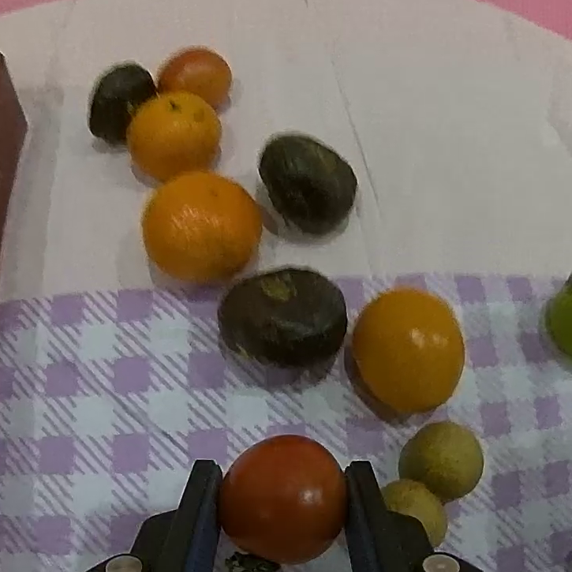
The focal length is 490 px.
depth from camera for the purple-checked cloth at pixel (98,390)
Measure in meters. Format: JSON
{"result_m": 0.153}
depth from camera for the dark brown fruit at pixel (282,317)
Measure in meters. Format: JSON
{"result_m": 0.138}
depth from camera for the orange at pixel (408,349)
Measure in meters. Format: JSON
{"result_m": 0.136}
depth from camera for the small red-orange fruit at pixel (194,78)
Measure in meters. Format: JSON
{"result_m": 0.181}
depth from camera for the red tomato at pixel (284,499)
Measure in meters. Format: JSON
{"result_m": 0.103}
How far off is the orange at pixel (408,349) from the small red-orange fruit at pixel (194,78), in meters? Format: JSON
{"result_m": 0.144}
